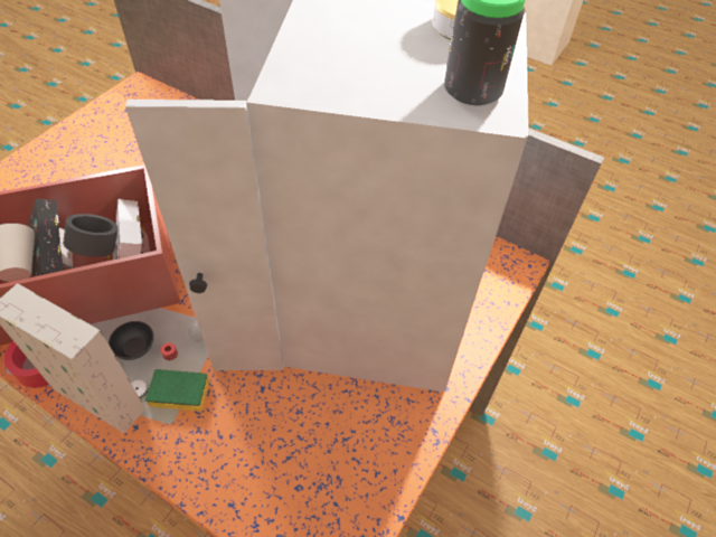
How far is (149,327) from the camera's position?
1.199 m

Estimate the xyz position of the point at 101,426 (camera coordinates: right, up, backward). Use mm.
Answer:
(-476, -294, -1101)

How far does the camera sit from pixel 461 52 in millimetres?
651

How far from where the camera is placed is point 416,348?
1054 millimetres

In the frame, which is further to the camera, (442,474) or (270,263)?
(442,474)

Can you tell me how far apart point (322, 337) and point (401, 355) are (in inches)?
5.76

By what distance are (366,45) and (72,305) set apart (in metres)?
0.794

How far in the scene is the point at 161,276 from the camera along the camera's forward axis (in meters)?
1.193

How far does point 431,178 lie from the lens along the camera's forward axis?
73.6 cm

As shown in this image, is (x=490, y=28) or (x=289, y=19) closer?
(x=490, y=28)

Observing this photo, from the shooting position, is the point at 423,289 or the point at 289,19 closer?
the point at 289,19

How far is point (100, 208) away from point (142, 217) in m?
0.096

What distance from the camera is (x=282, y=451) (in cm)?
108.3

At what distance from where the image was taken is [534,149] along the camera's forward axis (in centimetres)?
119.6

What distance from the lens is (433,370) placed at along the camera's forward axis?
3.631ft

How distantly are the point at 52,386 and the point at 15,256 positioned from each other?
10.02 inches

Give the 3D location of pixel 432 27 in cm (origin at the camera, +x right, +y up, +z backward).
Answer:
(10.0, 32.6, -80.2)
